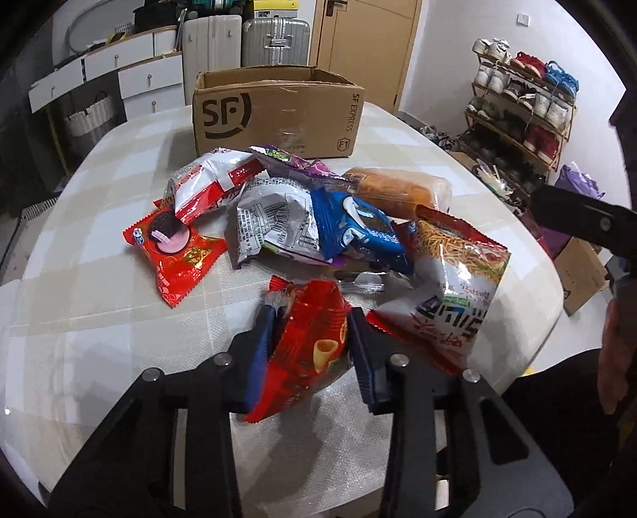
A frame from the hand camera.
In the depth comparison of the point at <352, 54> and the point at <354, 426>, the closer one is the point at <354, 426>.
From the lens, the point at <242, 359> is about 7.7 cm away.
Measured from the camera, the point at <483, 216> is 30.1 cm away.
